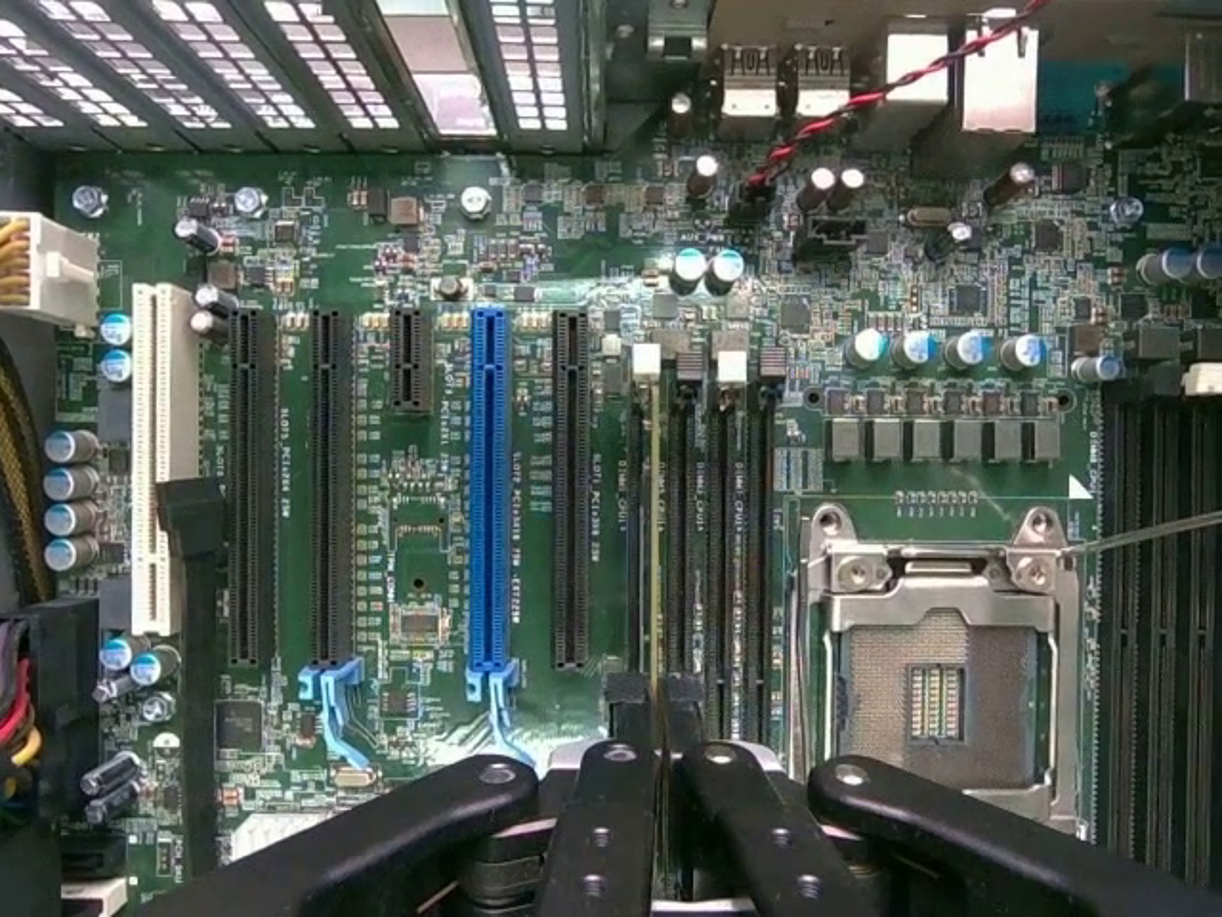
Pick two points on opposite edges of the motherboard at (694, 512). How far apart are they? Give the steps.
Real size ≈ 26.5 cm
Opposite edges: (93, 528), (1100, 502)
Apparent size = √((1100 - 93)² + (528 - 502)²) = 1007 px
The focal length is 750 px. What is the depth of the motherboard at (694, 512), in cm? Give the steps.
Depth = focal length × real size / apparent size = 750 × 26.5 / 1007 = 19.7 cm
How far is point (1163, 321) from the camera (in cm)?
19.6
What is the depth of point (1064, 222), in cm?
19.6
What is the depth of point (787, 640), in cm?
19.5
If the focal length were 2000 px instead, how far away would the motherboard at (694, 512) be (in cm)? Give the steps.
Depth = focal length × real size / apparent size = 2000 × 26.5 / 1007 = 52.6 cm
